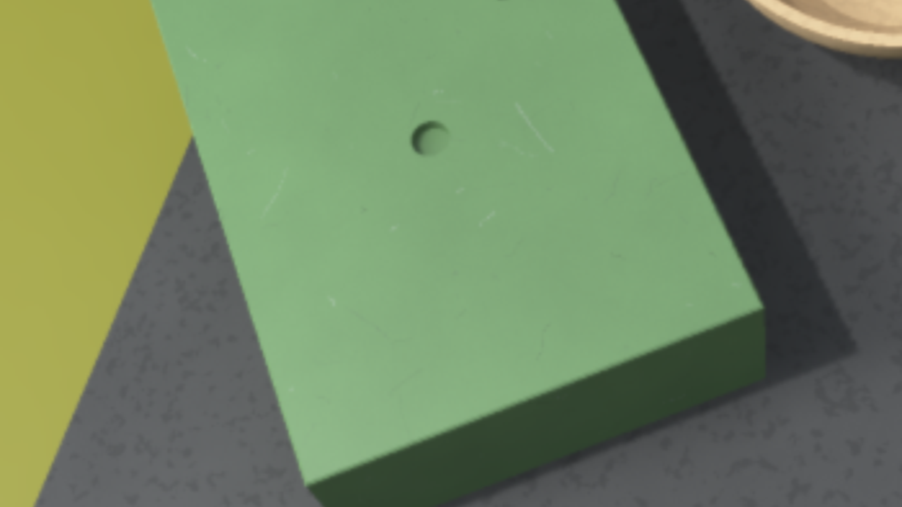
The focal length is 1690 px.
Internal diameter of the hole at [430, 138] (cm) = 0.9
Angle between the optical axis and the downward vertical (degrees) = 28
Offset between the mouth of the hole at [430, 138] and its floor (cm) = 0.3
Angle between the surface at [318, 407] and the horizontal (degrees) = 0
